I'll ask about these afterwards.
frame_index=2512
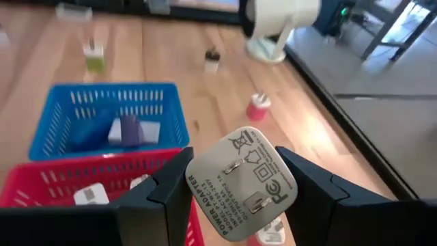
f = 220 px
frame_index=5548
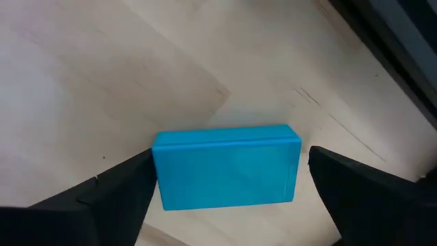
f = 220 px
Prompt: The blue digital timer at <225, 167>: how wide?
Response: about 3.8 cm

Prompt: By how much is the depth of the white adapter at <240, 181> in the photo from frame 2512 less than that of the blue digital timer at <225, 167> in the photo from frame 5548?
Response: 2.1 cm

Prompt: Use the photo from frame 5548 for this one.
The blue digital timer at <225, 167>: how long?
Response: about 6.3 cm

